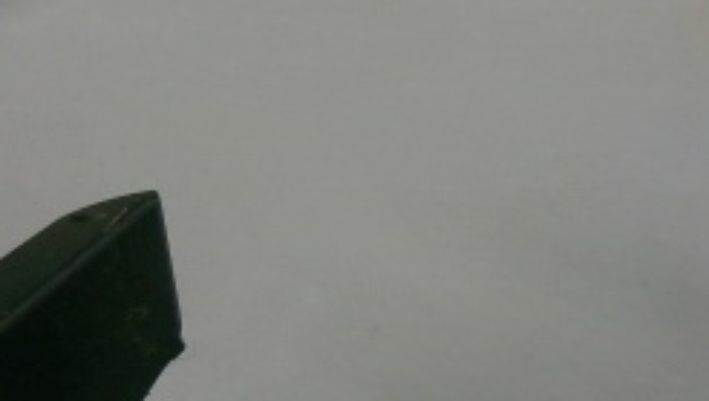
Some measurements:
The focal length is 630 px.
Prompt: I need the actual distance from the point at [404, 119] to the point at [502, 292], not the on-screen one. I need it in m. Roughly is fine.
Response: roughly 0.09m

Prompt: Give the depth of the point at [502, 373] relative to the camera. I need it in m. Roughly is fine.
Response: Around 0.15m.

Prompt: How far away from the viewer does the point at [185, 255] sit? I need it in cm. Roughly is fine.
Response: It's 21cm away.

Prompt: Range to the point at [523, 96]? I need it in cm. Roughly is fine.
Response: It's 22cm away.

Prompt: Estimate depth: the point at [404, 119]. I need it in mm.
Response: Roughly 230mm.

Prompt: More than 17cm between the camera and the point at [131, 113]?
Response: Yes.

